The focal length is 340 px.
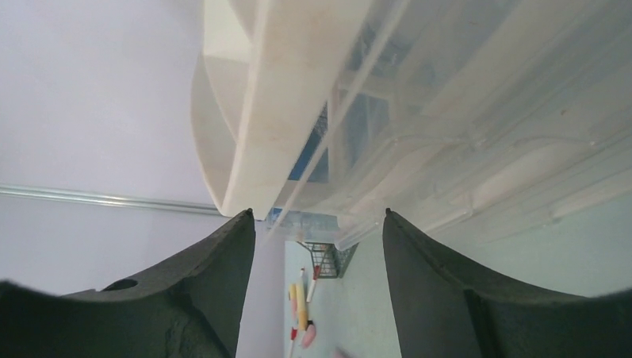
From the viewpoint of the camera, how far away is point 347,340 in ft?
1.85

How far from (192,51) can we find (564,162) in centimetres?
68.9

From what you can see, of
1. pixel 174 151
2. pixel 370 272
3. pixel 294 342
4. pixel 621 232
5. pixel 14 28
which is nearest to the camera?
pixel 621 232

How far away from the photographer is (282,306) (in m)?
1.14

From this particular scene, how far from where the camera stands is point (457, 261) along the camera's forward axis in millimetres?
88

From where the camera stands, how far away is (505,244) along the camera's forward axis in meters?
0.28

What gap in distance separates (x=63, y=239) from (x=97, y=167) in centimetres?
26.1

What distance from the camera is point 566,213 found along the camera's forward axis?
232 millimetres

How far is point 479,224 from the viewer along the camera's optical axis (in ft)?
1.02

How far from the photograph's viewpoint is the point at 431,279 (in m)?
0.08

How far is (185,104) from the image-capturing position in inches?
32.51

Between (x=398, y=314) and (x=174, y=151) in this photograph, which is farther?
(x=174, y=151)

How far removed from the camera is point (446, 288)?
0.07m

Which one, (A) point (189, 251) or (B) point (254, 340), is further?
(B) point (254, 340)

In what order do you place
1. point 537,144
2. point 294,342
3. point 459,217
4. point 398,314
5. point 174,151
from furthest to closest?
1. point 174,151
2. point 294,342
3. point 459,217
4. point 537,144
5. point 398,314

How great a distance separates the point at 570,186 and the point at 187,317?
0.851 feet

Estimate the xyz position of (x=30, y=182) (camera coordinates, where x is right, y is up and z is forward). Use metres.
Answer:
(-0.882, -0.012, 1.063)

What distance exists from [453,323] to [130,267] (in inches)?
46.75

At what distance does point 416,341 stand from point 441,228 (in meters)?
0.28

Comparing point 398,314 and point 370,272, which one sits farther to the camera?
point 370,272

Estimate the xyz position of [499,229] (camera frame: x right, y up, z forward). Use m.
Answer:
(0.157, -0.042, 0.287)

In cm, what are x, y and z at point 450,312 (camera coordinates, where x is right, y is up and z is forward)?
(2.8, -2.8, 7.2)

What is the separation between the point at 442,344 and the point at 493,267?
250 mm
